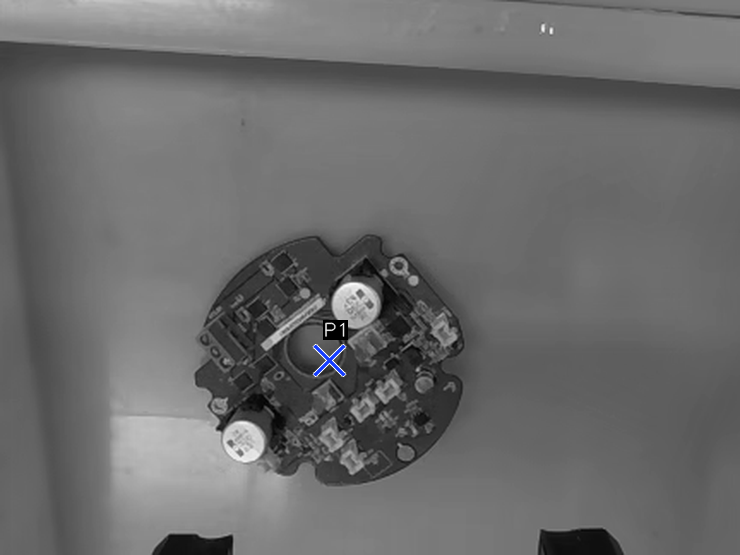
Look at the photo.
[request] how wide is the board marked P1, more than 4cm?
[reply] Yes.
